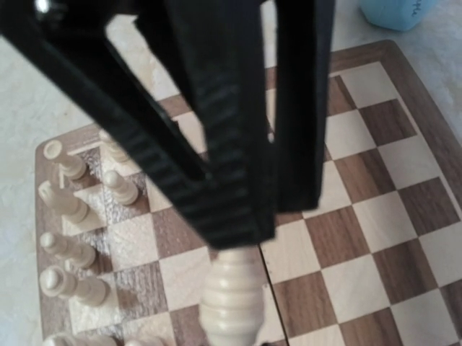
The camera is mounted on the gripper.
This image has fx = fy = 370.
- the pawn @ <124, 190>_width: 1.3 cm.
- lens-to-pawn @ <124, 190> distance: 21.9 cm.
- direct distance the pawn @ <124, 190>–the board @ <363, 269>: 14.6 cm.
